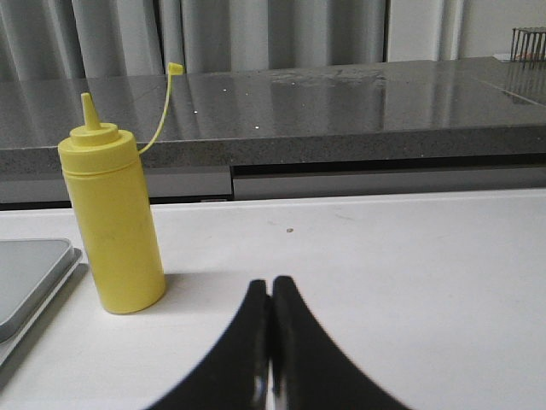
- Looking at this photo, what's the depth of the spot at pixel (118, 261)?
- 0.372 m
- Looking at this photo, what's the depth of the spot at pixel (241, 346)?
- 0.079 m
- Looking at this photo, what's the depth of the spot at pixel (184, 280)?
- 0.443 m
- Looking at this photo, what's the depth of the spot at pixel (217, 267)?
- 0.462 m
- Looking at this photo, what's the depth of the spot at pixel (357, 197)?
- 0.596 m
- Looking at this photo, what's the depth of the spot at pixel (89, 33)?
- 1.118 m
